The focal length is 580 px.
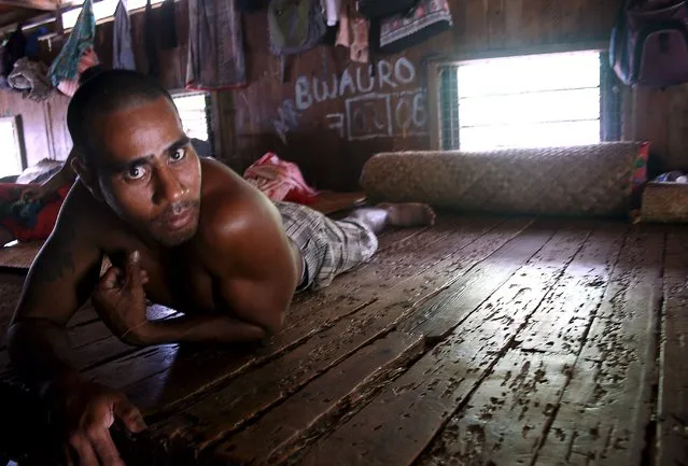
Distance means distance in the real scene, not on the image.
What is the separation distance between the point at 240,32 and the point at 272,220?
5121 millimetres

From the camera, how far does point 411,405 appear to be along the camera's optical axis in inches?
48.3

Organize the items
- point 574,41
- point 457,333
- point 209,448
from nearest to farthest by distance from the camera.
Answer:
point 209,448 → point 457,333 → point 574,41

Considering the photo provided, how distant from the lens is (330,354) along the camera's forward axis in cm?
156

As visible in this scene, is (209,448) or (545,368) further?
(545,368)

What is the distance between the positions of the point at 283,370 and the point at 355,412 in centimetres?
30

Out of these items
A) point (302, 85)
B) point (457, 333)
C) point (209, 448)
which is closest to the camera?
point (209, 448)

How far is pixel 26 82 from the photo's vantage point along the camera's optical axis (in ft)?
25.0

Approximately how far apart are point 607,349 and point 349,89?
4529 millimetres

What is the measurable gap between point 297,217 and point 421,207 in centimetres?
142

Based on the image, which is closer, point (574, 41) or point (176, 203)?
point (176, 203)

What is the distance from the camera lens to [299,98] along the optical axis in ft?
19.7

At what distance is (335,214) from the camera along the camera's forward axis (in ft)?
13.3

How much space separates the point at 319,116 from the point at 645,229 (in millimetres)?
3515

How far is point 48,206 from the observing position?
12.8ft

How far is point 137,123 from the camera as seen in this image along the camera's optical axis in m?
1.34

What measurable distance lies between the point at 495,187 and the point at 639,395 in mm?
2603

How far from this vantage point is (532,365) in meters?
1.41

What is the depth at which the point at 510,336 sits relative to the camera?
64.3 inches

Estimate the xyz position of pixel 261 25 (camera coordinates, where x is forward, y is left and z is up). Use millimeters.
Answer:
(6062, 863, 2163)

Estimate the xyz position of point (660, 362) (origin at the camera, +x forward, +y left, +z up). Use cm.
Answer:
(139, -75, -31)

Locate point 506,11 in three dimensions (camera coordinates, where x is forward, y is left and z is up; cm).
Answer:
(473, -132, 180)

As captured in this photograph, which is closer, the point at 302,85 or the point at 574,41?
the point at 574,41
